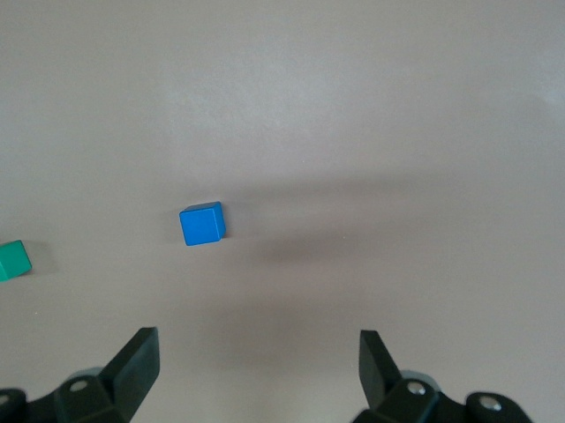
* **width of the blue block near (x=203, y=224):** 60 mm.
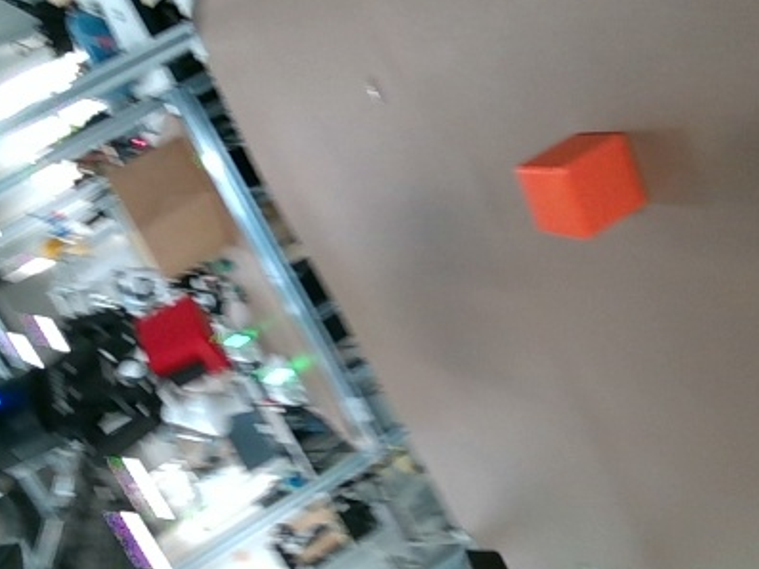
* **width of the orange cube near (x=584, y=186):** 66 mm.
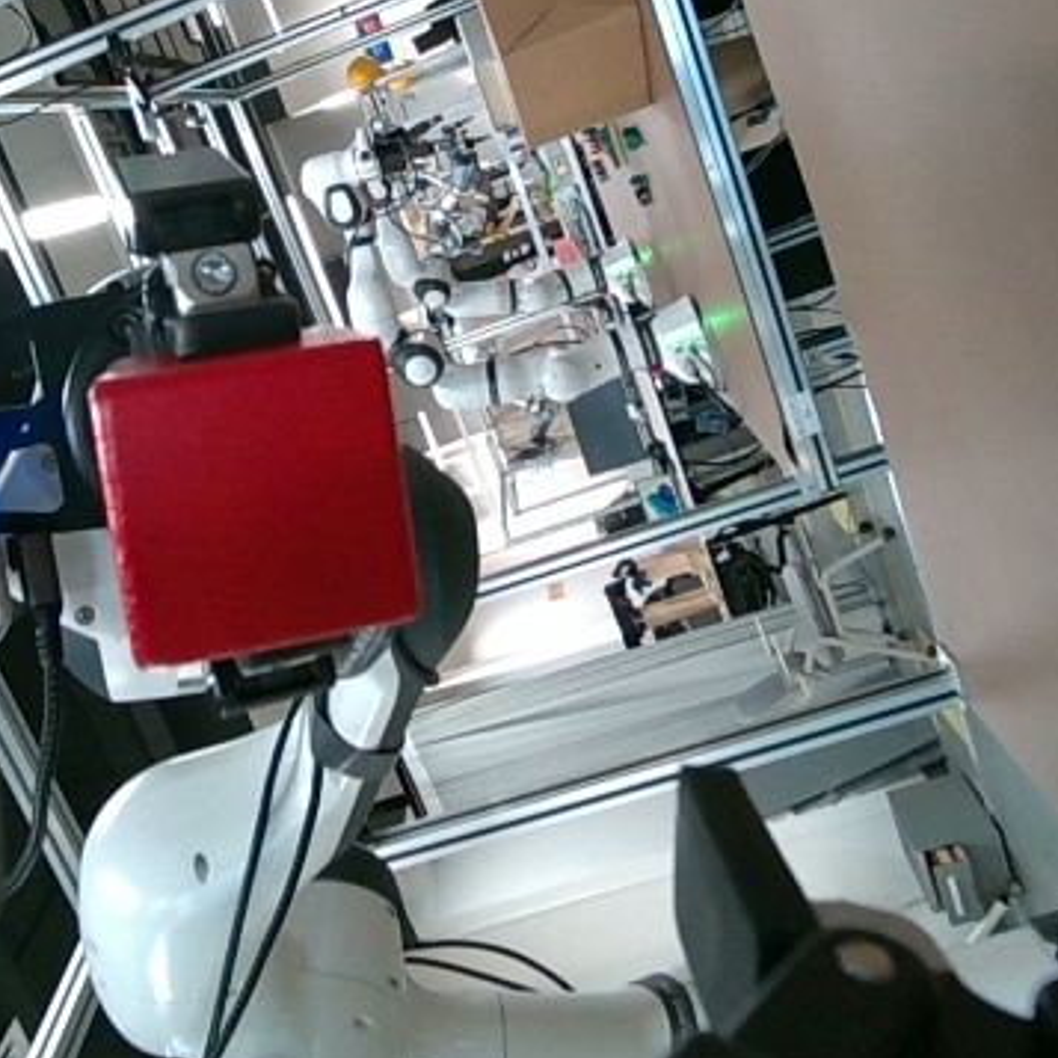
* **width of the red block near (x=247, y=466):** 55 mm.
